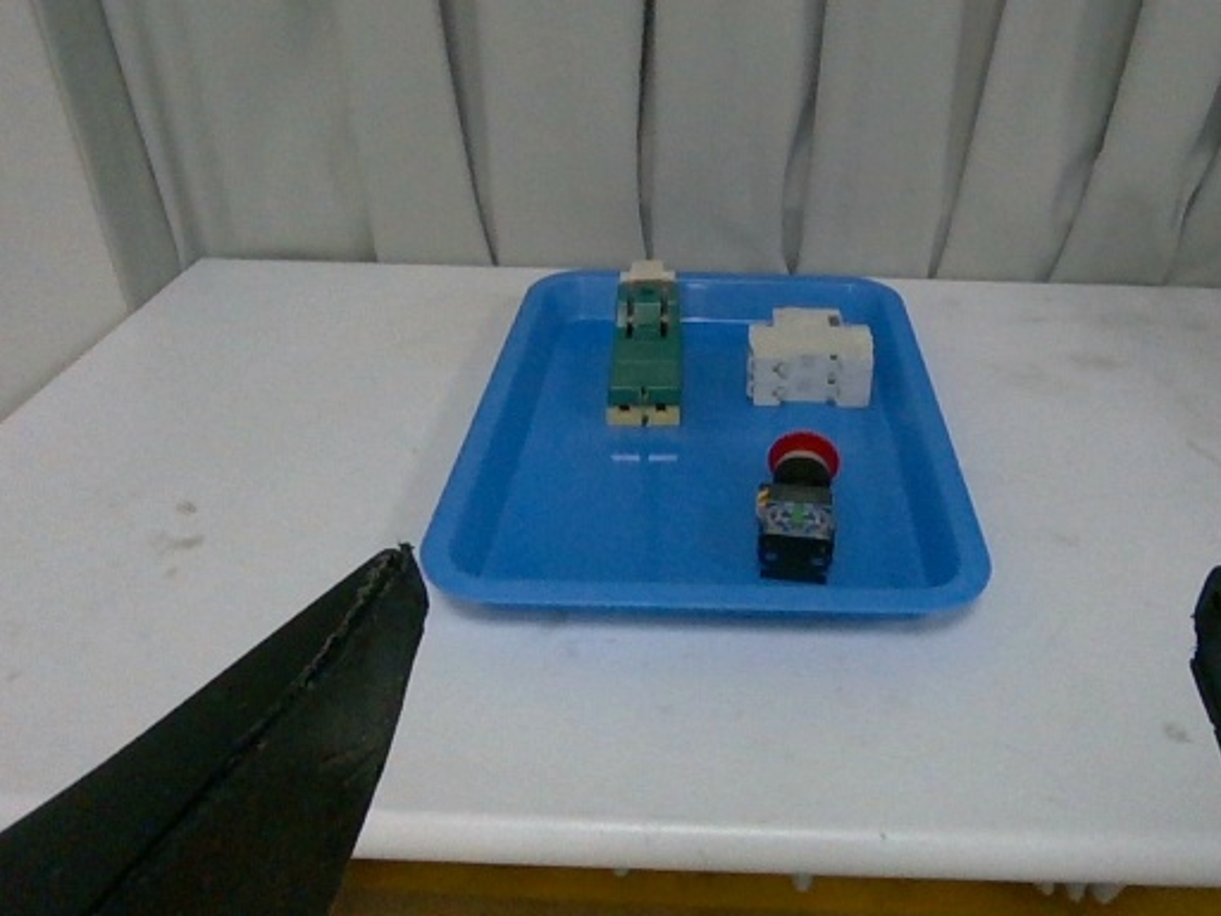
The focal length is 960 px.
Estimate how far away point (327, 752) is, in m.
0.081
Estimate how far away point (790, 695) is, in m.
0.406
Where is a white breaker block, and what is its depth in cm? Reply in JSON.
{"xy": [812, 356], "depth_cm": 57.7}
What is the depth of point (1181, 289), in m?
0.744
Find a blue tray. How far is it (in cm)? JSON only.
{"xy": [568, 511], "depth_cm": 50.6}
